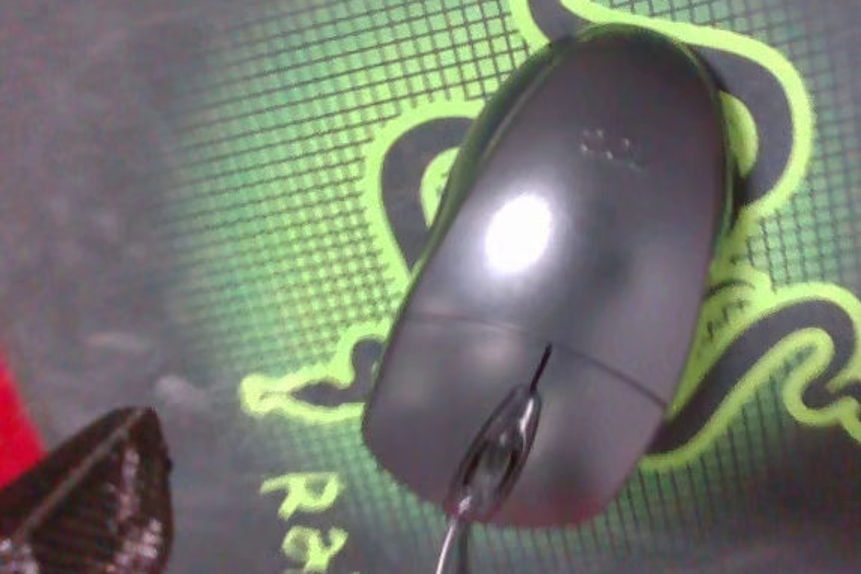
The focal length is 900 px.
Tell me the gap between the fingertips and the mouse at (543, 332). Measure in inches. Something like 2.1 in.
